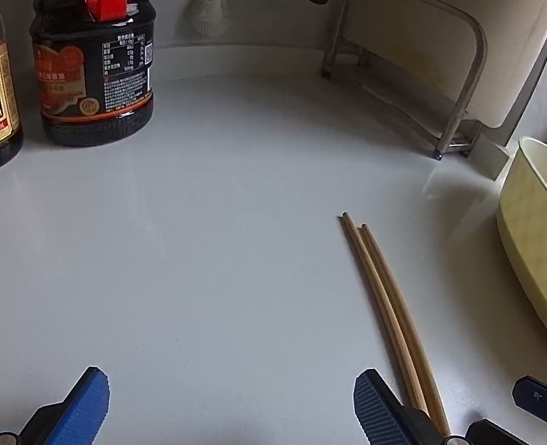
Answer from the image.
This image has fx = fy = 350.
how far away is pixel (268, 330) from the camera in this shot
(in cm) Leave out the unit.
16.8
closer to camera: pixel (112, 80) or pixel (27, 202)?
pixel (27, 202)
camera to pixel (116, 262) distance pls
(in cm) Leave out the unit.
17.8
Depth to pixel (56, 1), please. (in cm) Leave out the unit.
17.6
What's the spatial distance between pixel (56, 1) and pixel (216, 237), in cm? Leave out the unit.
20.5
